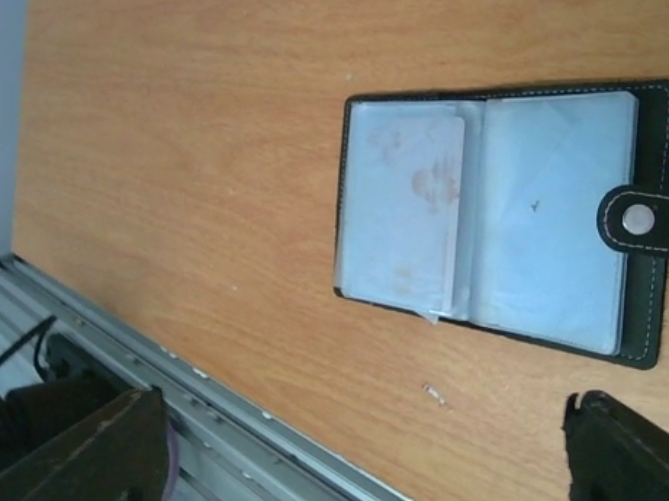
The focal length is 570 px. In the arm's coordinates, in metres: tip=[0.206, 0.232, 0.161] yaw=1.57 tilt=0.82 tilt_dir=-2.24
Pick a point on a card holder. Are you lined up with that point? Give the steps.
Card holder: pixel (512, 211)
Going straight down, the gripper lands at: (622, 318)
Gap right in the image ~ -0.042 m
Gap up in the image ~ 0.040 m
Image right, in the arm's axes = (cos(yaw), sin(yaw)) = (cos(1.57), sin(1.57)) = (0.001, 1.000)
Image up, in the arm's axes = (-sin(yaw), cos(yaw)) = (-1.000, 0.001)
Move = gap right * image right + gap up * image up = -0.042 * (0.001, 1.000) + 0.040 * (-1.000, 0.001) = (-0.040, -0.042) m
New position = tip + move = (0.206, 0.232) + (-0.040, -0.042) = (0.166, 0.190) m
Length of the move = sqrt((-0.040)**2 + (-0.042)**2) = 0.058 m
Lined up (within 0.02 m)? 0.058 >= 0.02, so no
